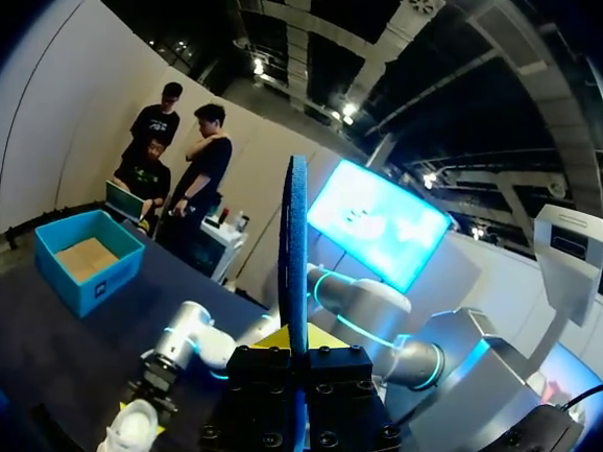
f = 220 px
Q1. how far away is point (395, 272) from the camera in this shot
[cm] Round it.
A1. 147 cm

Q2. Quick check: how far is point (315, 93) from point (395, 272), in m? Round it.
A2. 5.34 m

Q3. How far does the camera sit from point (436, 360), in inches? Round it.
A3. 14 in

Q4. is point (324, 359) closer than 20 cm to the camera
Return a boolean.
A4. true

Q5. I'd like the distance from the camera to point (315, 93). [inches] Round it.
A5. 202 in

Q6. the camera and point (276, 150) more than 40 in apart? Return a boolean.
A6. true

